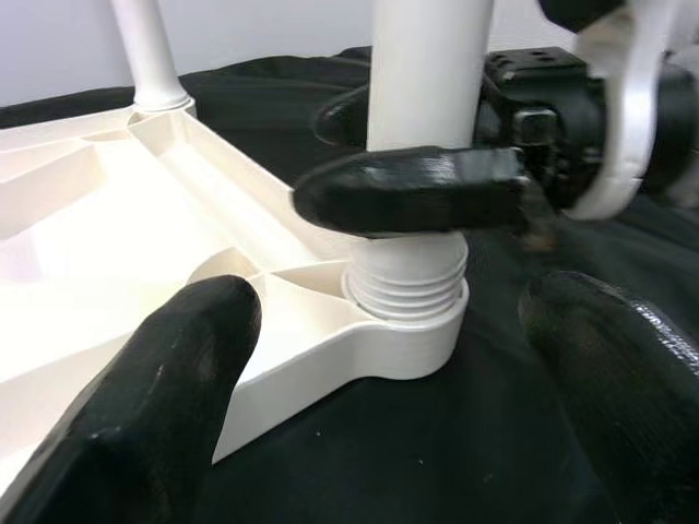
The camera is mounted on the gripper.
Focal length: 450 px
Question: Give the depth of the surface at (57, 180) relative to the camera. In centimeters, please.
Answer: 29.3

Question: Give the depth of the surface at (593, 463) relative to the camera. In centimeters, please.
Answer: 7.4

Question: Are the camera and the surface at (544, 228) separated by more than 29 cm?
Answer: nope

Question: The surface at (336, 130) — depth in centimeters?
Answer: 19.2

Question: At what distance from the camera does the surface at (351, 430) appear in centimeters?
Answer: 17.5

